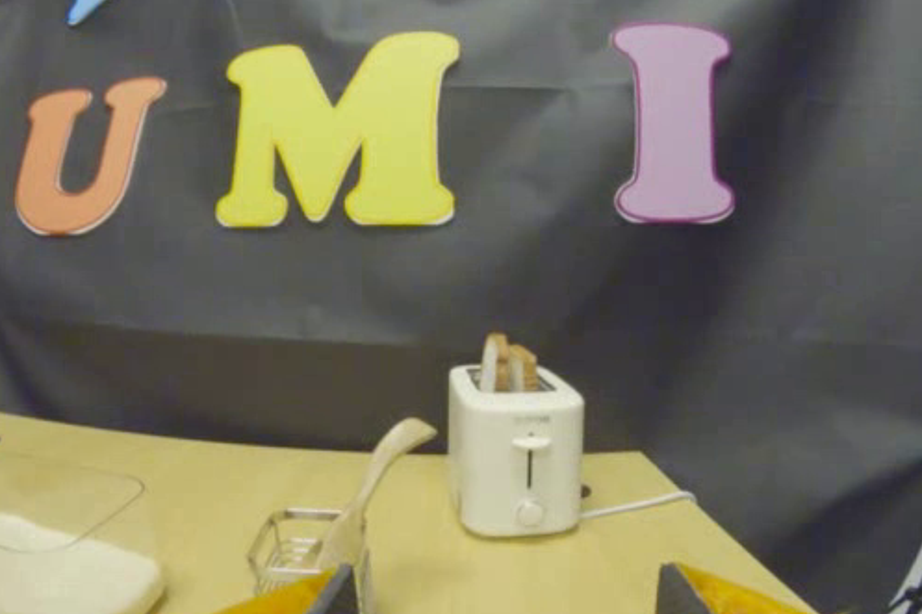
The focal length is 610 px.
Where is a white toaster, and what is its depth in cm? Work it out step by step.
Position in the image: (514, 433)
Edges: (448, 449), (581, 449)
Span in the image = 581 − 448 = 133 px
True span ≈ 12.6 cm
Distance from the camera = focal length × true span ÷ span in the image = 610 × 12.6 ÷ 133 = 57.8 cm
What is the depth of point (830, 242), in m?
0.702
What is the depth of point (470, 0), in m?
0.721
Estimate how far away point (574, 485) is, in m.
0.584
